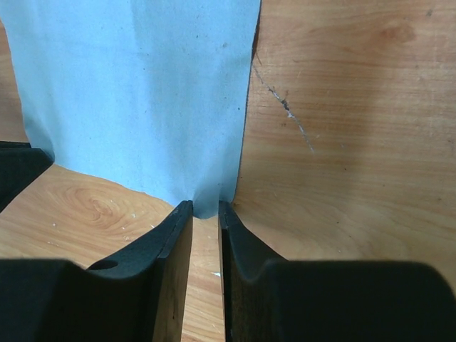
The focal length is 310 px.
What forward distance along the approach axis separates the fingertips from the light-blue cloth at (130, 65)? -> 1.7 inches.
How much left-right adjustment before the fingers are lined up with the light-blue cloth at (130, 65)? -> Left 1.3 inches.
